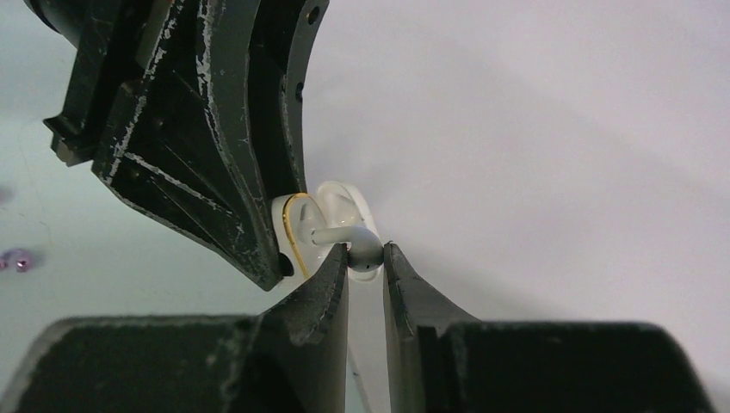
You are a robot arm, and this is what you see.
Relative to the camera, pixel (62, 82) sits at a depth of 47.7cm.
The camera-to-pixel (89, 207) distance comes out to 44.8cm.
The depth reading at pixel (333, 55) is 70.3cm.
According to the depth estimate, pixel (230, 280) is 56.0cm from the camera.
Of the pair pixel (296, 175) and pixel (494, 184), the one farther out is pixel (494, 184).
